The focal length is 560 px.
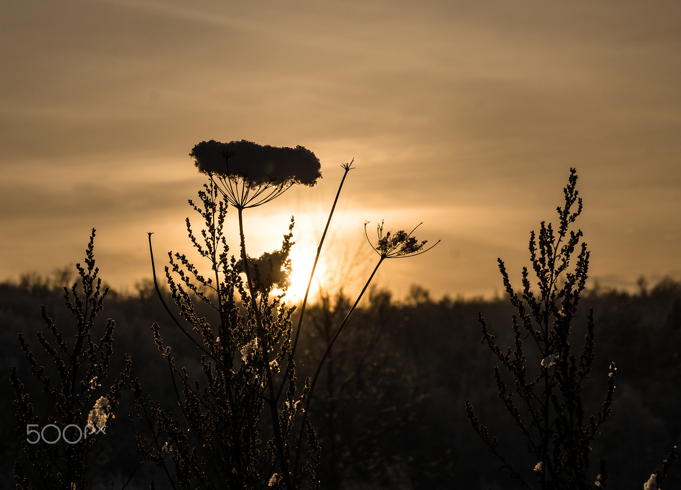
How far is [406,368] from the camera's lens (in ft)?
99.0

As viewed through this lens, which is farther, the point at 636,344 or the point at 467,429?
the point at 636,344

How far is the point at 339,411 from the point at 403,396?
7.34 metres

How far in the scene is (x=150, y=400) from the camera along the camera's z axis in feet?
15.0

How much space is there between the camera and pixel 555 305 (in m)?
4.30

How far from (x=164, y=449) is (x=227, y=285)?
1510 millimetres

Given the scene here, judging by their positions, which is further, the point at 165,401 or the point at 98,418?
the point at 165,401

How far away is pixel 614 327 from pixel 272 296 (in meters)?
39.2

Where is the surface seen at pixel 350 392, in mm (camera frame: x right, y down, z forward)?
(368, 5439, 20750)

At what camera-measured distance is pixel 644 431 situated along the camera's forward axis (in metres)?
27.0

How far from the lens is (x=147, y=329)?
2827 cm

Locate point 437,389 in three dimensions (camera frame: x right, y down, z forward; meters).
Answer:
(5.11, 7.64, 29.75)

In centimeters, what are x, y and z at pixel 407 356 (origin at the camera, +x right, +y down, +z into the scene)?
(449, 744, 3747)

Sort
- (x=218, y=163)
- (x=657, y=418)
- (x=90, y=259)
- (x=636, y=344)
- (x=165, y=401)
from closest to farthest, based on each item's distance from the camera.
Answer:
(x=218, y=163) → (x=90, y=259) → (x=165, y=401) → (x=657, y=418) → (x=636, y=344)

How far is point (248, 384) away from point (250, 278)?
29.5 inches

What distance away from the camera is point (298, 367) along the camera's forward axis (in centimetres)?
2217

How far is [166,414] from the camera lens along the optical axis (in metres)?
4.26

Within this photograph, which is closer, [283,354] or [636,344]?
[283,354]

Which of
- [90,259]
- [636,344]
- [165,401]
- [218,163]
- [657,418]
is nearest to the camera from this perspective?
[218,163]

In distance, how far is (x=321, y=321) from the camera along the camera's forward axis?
17.7m

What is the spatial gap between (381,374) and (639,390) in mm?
16917

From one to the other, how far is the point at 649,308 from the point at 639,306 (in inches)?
62.9

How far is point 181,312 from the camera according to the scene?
400 cm
